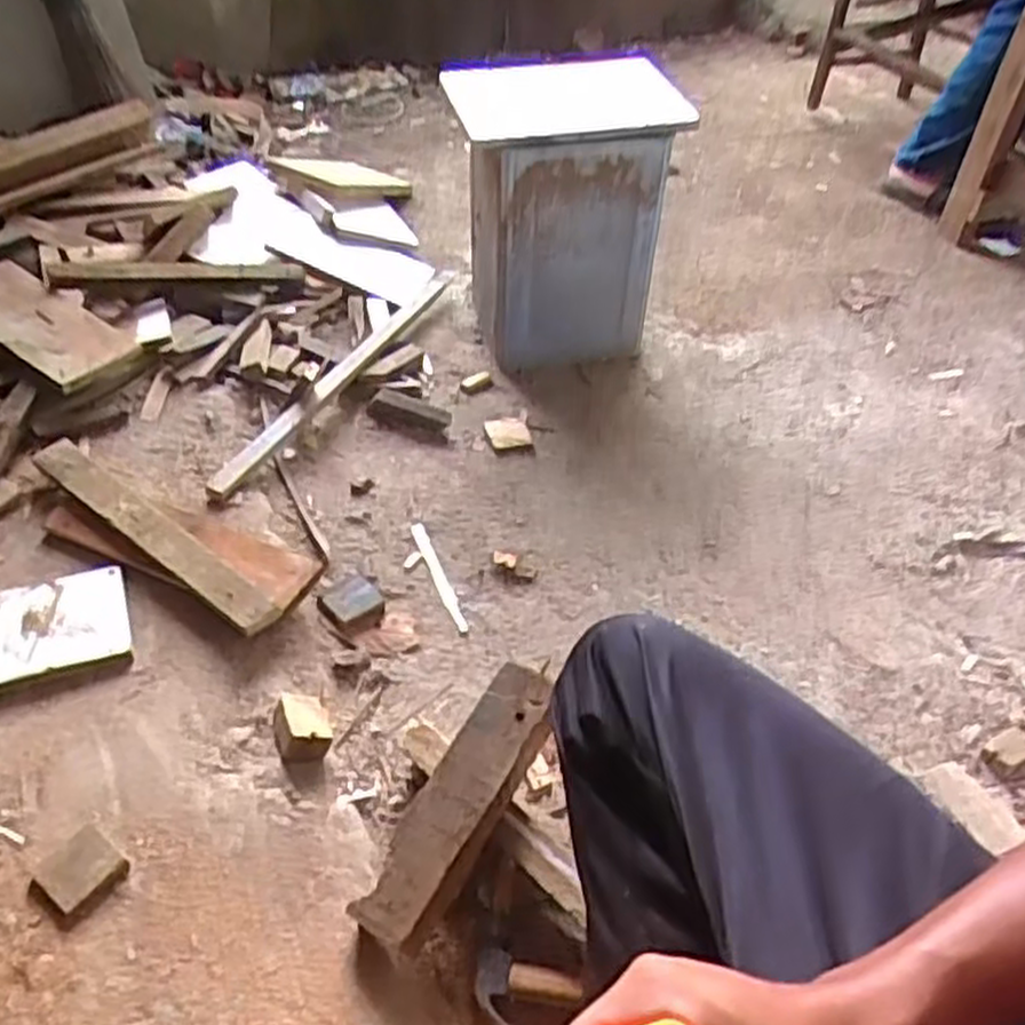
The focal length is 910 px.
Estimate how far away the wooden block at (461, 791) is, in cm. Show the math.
Opposite edges: (543, 670), (378, 943)
Physical size ≈ 26.6 cm
Size in the image = √((543 − 378)² + (943 − 670)²) = 319 px
Distance from the camera = focal length × physical size ÷ size in the image = 910 × 26.6 ÷ 319 = 75.9 cm
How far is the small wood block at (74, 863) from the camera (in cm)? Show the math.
Opposite edges: (48, 897), (113, 843)
Physical size ≈ 6.9 cm
Size in the image = √((113 − 48)² + (897 − 843)²) = 85 px
Distance from the camera = focal length × physical size ÷ size in the image = 910 × 6.9 ÷ 85 = 73.9 cm
